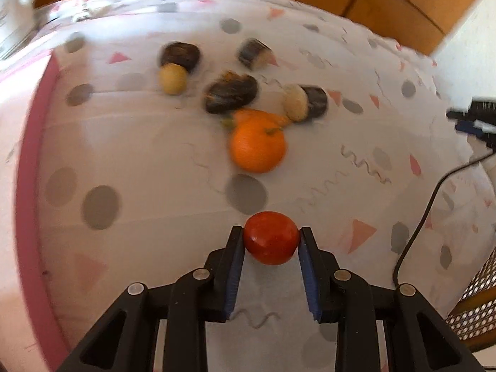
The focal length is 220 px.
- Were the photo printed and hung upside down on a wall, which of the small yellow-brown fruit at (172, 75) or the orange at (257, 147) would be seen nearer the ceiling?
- The orange.
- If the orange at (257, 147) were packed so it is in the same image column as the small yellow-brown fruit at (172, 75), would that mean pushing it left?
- Yes.
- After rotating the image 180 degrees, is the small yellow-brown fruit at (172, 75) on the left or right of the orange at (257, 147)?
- Right.
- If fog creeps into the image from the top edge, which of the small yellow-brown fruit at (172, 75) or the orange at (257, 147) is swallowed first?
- The small yellow-brown fruit.
